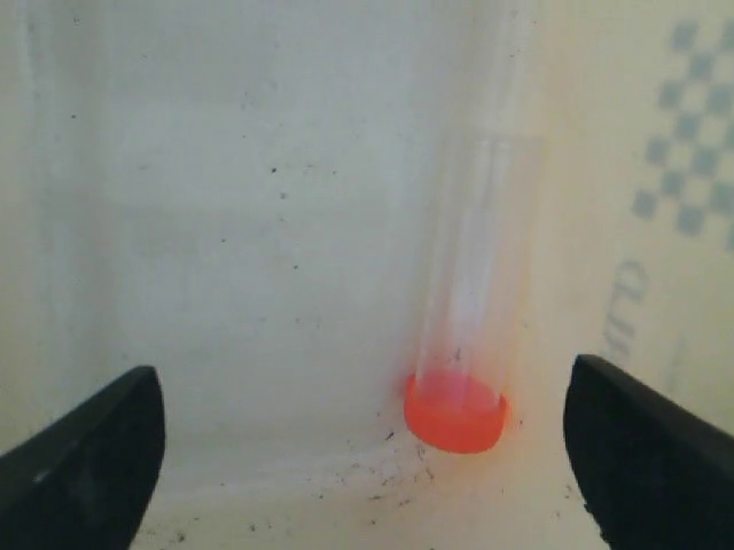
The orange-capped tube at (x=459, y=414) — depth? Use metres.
around 0.191 metres

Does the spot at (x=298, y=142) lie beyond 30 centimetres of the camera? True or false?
false

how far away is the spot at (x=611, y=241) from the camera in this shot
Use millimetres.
around 149 millimetres

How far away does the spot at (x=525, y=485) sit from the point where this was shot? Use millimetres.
around 187 millimetres

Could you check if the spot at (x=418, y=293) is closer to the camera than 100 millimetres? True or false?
false

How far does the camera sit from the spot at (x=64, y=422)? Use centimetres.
around 9.2 centimetres

